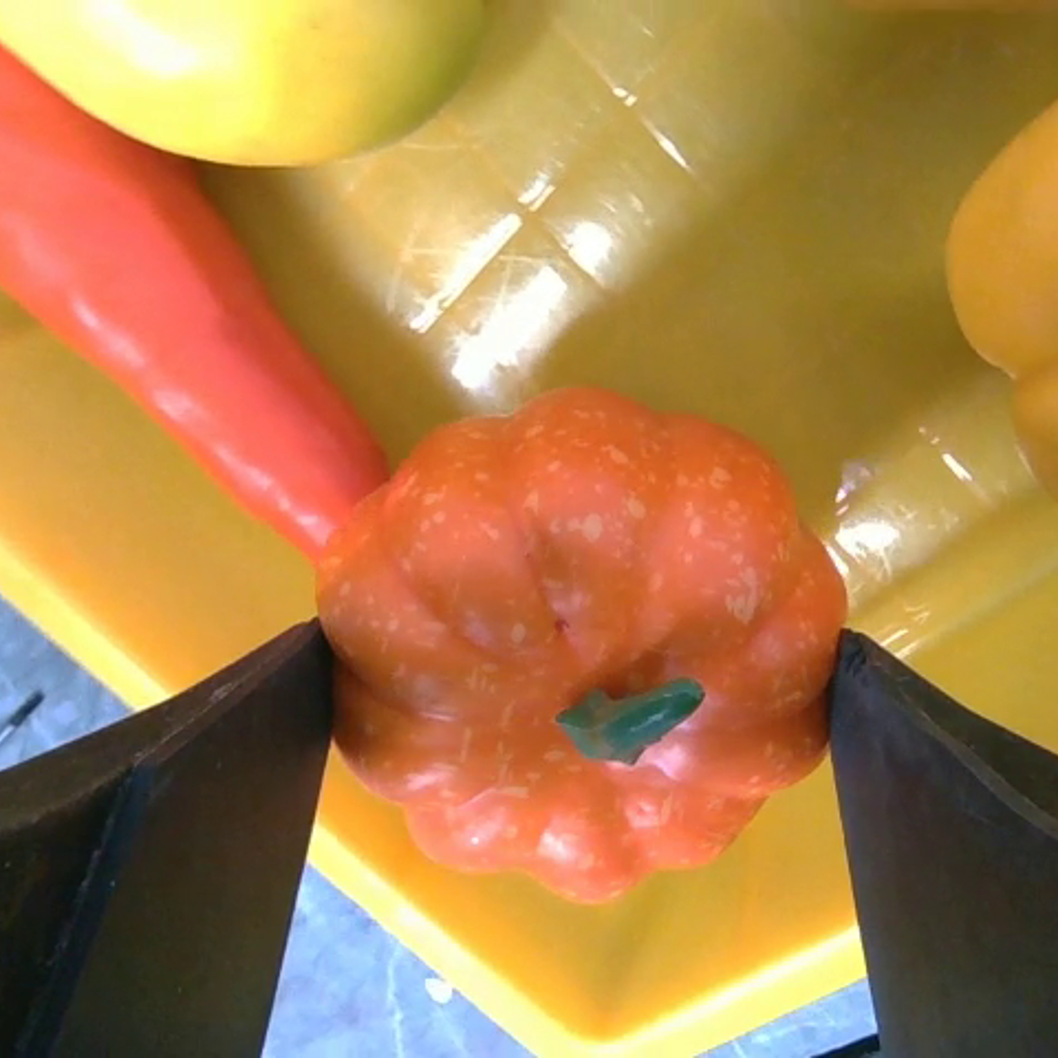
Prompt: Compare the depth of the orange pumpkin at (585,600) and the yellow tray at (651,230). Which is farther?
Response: yellow tray

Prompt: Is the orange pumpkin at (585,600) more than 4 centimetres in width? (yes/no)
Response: yes

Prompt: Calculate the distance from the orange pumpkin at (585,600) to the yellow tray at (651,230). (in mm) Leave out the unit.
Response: 82

